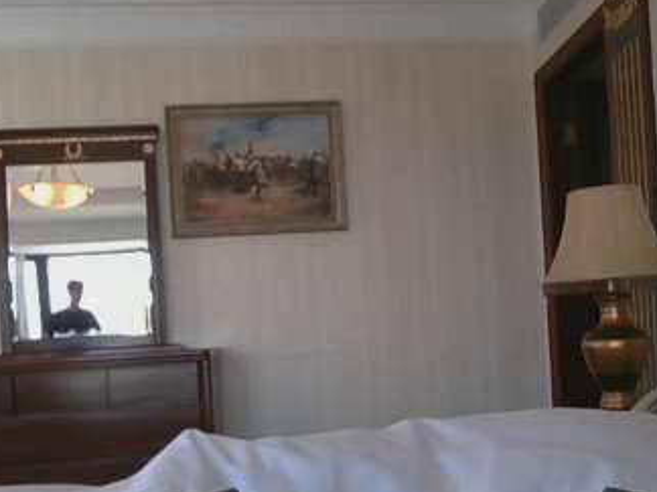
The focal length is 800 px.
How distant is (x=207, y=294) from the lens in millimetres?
3650

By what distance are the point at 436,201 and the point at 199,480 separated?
135.07 inches

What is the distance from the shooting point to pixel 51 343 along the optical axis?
3535mm

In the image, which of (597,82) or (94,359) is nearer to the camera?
(94,359)

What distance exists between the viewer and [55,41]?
3733mm

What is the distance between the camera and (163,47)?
3.763 meters

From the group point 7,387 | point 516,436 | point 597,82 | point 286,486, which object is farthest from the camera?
point 597,82

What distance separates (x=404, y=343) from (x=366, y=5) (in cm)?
159.5

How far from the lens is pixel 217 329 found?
363.6cm

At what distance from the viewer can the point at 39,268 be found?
11.733 feet

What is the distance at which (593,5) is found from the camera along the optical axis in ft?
10.327

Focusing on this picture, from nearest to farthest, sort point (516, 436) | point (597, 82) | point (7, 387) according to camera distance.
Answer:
point (516, 436) → point (7, 387) → point (597, 82)

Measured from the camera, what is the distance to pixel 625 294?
2455 millimetres

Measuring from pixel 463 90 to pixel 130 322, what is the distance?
1.878m

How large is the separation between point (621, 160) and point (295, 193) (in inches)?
58.53

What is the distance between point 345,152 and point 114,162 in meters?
1.034

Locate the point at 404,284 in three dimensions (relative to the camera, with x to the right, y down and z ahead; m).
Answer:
(0.358, 0.184, 3.714)

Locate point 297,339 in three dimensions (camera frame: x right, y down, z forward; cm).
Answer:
(-14.0, 43.1, 365.4)

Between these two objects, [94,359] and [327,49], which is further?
[327,49]

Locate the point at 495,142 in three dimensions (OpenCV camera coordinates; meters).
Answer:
(0.800, -0.487, 3.819)

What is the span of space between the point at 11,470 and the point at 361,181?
1927 mm

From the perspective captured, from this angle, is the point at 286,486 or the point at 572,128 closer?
the point at 286,486

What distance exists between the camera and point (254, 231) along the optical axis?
369.0cm
